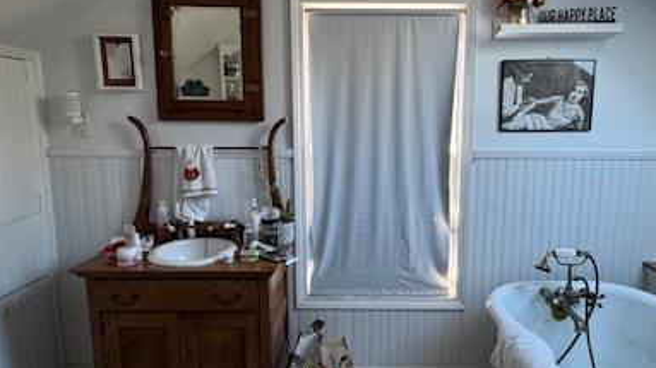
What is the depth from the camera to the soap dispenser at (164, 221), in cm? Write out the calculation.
Opposite edges: (164, 199), (164, 243)
True size across the view ≈ 22.9 cm
Size in pixels = 243 − 199 = 44 px
Focal length ≈ 450 px
Depth = focal length × true size / size in pixels = 450 × 22.9 / 44 = 234.2 cm
